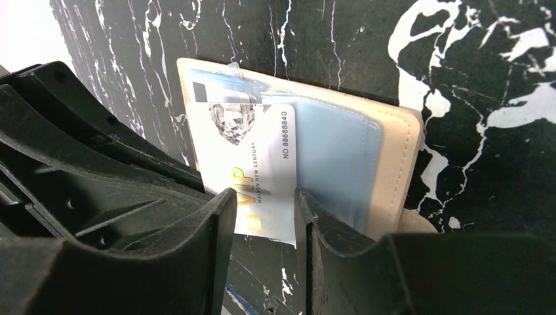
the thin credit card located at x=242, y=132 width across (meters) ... 0.05
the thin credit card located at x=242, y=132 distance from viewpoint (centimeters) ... 14
